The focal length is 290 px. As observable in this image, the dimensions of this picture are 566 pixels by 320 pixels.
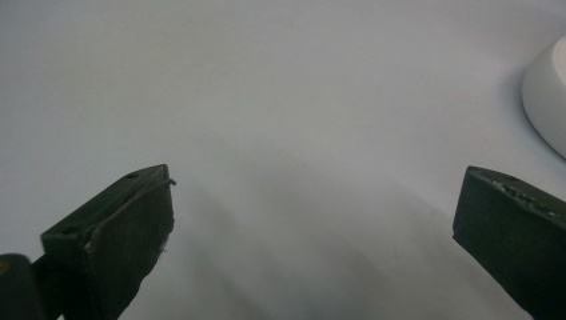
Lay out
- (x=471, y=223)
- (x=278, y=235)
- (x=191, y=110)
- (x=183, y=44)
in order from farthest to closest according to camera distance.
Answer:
(x=183, y=44), (x=191, y=110), (x=278, y=235), (x=471, y=223)

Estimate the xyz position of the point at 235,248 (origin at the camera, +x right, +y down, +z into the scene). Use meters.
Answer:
(-0.020, 0.039, 0.126)

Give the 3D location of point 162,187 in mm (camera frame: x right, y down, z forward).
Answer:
(-34, 8, 83)

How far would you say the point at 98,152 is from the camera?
0.510 feet

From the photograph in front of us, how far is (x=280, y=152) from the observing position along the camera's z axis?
15.6cm

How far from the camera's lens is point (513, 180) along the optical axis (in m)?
0.077

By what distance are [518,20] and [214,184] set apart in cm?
27.7

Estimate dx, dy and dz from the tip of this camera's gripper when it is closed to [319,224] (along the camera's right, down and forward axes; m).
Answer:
(0.008, 0.023, 0.020)

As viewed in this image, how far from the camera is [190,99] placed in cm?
18.0

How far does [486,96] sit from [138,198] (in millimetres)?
206

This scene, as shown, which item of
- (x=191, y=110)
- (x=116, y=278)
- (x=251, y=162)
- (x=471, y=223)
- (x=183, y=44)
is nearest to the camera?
(x=116, y=278)

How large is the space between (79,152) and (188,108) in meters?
0.063

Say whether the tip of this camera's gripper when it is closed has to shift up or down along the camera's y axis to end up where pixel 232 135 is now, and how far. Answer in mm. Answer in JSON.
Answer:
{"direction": "up", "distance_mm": 20}

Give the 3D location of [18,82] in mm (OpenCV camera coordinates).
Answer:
(-173, -51, 189)

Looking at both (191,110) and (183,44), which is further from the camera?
(183,44)

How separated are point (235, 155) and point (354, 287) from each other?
0.086 meters

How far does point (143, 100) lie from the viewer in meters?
0.179

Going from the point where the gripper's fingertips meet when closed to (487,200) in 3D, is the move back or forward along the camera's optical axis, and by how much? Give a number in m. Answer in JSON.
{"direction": "back", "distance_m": 0.036}

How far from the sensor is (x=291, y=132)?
0.165m

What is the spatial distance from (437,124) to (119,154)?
179mm

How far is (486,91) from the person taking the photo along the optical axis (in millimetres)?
186

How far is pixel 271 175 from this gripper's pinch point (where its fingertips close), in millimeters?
38

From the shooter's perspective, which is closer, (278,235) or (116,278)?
(116,278)

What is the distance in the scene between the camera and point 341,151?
157 millimetres

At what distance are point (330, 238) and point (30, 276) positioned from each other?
10.4 centimetres

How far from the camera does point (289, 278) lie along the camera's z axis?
0.119m
